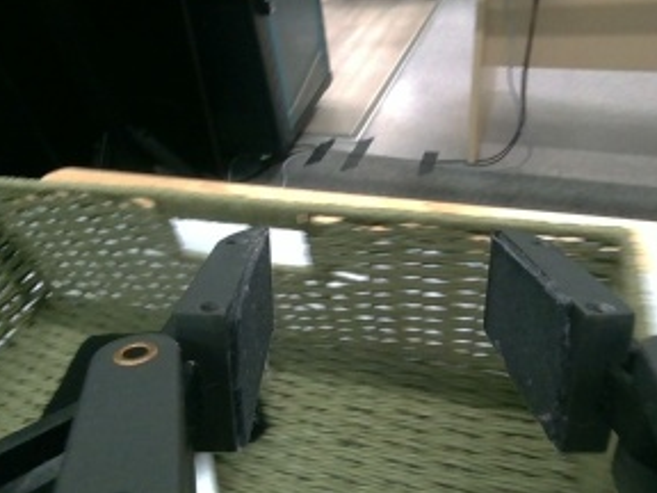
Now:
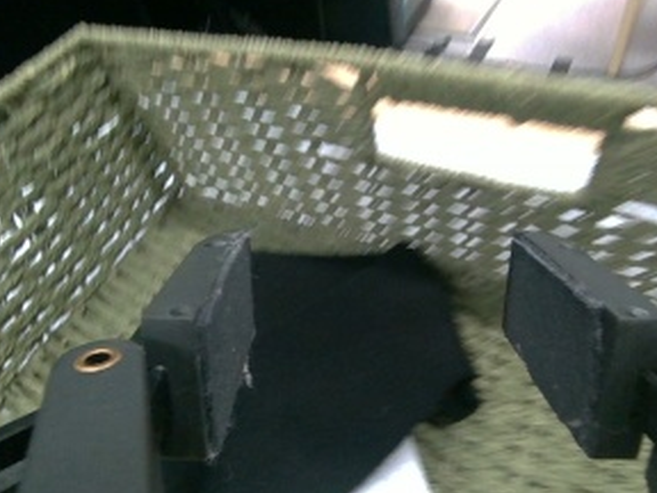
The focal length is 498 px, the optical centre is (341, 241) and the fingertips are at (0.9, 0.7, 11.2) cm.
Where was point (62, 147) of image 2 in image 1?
out of view
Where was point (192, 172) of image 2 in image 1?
[57, 277]
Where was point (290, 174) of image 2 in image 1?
[130, 273]
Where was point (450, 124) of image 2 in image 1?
[220, 229]
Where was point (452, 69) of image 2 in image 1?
[208, 195]
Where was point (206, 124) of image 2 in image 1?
[61, 240]
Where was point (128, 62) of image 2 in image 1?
out of view
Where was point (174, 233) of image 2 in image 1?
[41, 329]
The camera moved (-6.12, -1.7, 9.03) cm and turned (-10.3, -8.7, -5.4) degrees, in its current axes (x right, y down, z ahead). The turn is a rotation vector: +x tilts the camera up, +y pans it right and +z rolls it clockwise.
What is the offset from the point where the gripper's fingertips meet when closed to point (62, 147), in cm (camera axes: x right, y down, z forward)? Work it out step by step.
In image 1: out of view, so can't triangulate
Depth by eye ≈ 23.6 cm
Right of the camera = (x - centre x) · depth / focal length = (62 - 341) · 23.6 / 498 = -13.2 cm
Down from the camera = (y - centre y) · depth / focal length = (147 - 241) · 23.6 / 498 = -4.5 cm
Offset = (right, down, depth) - fingertips = (-13.2, -4.5, 23.6) - (0.9, 0.7, 11.2) = (-14.1, -5.2, 12.4) cm
Would closing now pinch that exact spot? no
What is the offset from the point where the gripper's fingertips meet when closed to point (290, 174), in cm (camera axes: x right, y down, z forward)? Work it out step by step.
In image 1: (130, 273)
Lens distortion: small
Corrected for the turn = (130, 273) rotated by (10.3, 8.7, 5.4) degrees = (215, 168)
Disparity in x = 215 - 290 = -75 px
Pixels from centre = 215 - 341 = -126 px
Depth = (focal length · move right - pixels from centre · move ahead) / disparity = (498 · (-6.12) - (-126) · 9.03) / (-75) = (-3047.76 - (-1137.78)) / (-75) = -1909.98 / (-75) = 25.5 cm
Right of the camera = (x - centre x) · depth / focal length = (290 - 341) · 25.5 / 498 = -2.6 cm
Down from the camera = (y - centre y) · depth / focal length = (174 - 241) · 25.5 / 498 = -3.4 cm
Offset = (right, down, depth) - fingertips = (-2.6, -3.4, 25.5) - (0.9, 0.7, 11.2) = (-3.5, -4.1, 14.3) cm
Would closing now pinch that exact spot? no
